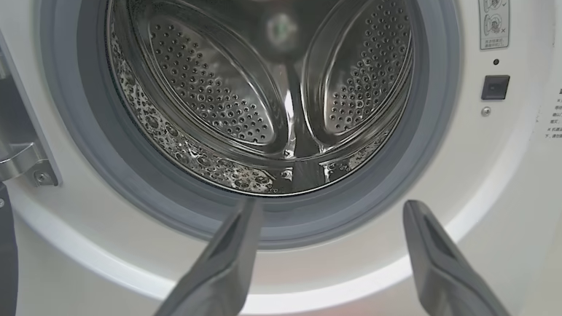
[request] Which is more close to camera, the surface at 342,193 or the surface at 533,113?
[reply] the surface at 533,113
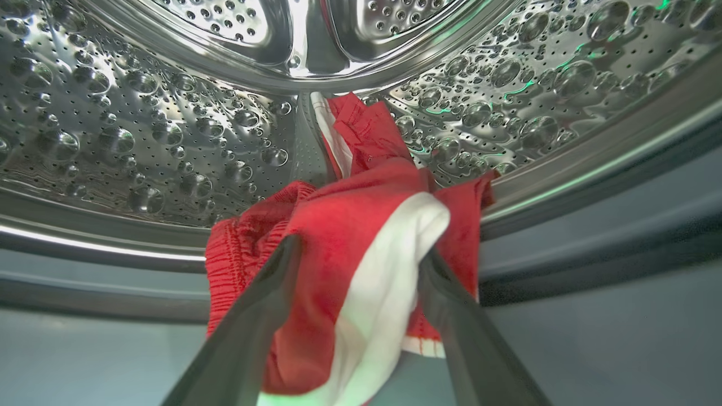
[request] Which is more close to camera, the surface at 63,252 or the surface at 488,352?
[reply] the surface at 488,352
